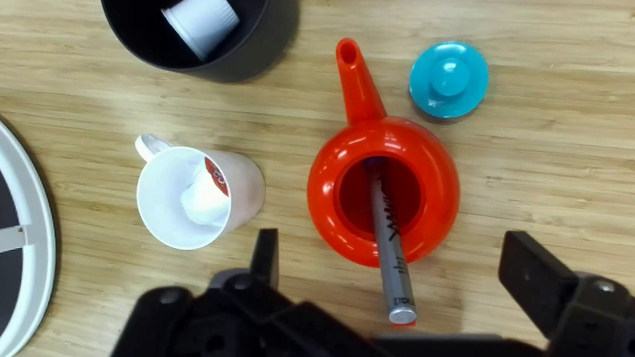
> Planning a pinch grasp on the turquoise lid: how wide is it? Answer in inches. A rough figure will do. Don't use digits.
two inches
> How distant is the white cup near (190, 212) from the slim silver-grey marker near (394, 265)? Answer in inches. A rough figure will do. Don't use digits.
seven inches
